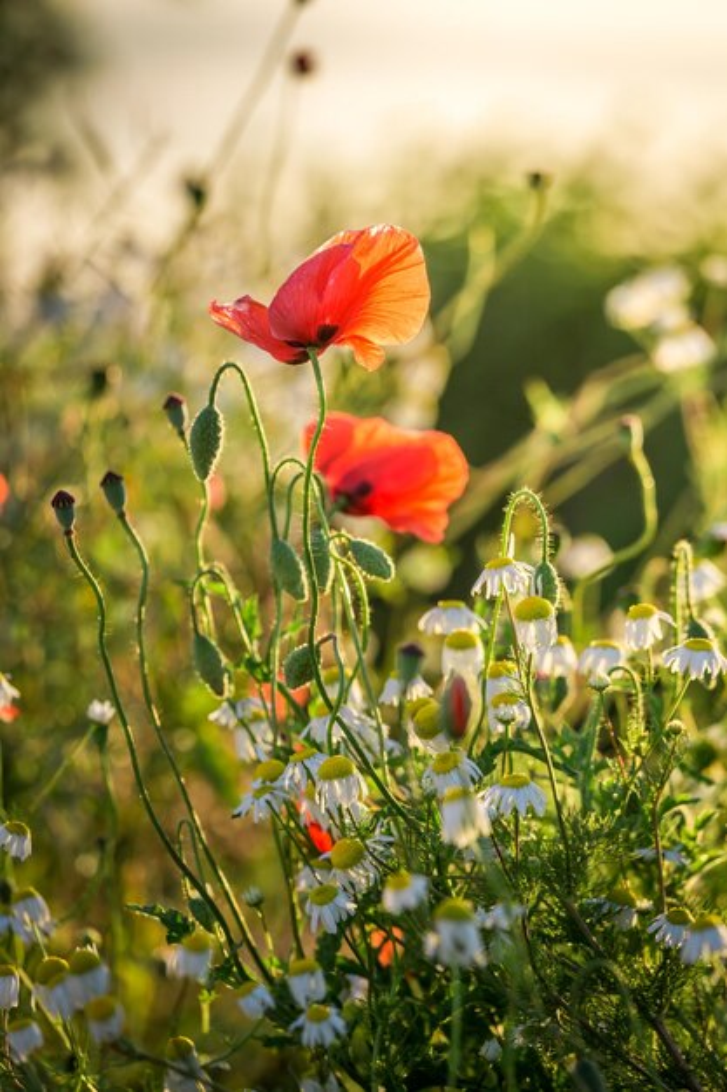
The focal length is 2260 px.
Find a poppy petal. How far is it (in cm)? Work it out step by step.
Location: (255, 328)
Edges: (213, 300), (302, 361)
Size in the image = √((302 - 213)² + (361 - 300)²) = 108 px
Actual size ≈ 3.0 cm
Depth = focal length × actual size / size in the image = 2260 × 3.0 / 108 = 62.8 cm
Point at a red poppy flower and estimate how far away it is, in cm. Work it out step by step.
Location: (340, 299)
Edges: (231, 332), (426, 271)
Size in the image = √((426 - 231)² + (332 - 271)²) = 204 px
Actual size ≈ 5.5 cm
Depth = focal length × actual size / size in the image = 2260 × 5.5 / 204 = 60.9 cm
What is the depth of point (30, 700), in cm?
90.5
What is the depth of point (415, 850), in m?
0.578
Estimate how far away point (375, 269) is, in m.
0.616
